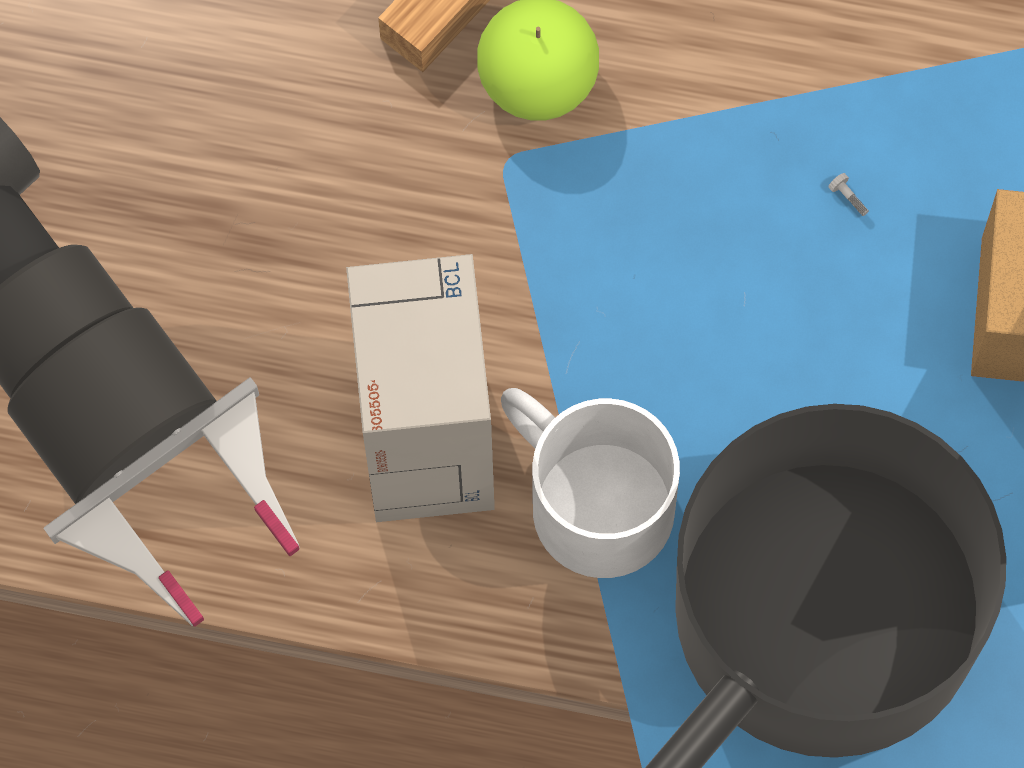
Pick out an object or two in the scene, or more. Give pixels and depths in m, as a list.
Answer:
- bolt (847, 192): 2.085 m
- box (422, 387): 1.889 m

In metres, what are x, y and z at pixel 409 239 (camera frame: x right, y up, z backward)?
(-0.057, 0.081, -2.087)

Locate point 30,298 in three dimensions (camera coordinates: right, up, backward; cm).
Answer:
(-22.7, 4.0, -176.2)

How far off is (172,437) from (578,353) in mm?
353

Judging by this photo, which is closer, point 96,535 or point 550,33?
point 96,535

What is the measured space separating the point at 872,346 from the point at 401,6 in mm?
326

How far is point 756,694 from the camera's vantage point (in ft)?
6.254

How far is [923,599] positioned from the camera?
2.015m

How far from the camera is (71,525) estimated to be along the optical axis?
1773 mm

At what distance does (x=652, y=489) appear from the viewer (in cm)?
203.6

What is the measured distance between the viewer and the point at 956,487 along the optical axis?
1.974 m

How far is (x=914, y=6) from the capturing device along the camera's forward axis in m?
2.130

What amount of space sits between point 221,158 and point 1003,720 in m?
0.535

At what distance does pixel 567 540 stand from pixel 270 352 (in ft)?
0.695

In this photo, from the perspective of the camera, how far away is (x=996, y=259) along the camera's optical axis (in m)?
2.000

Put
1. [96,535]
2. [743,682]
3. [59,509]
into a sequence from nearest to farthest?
[96,535]
[743,682]
[59,509]

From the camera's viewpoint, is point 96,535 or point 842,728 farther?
point 842,728

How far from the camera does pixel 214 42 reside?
2.126 metres
